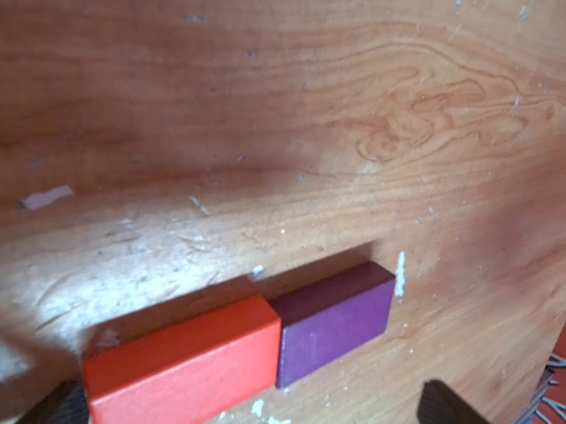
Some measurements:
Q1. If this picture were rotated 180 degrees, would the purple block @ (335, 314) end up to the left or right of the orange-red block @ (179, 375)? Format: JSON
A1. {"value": "left"}

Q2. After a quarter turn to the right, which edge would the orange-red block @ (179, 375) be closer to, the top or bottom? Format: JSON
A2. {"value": "top"}

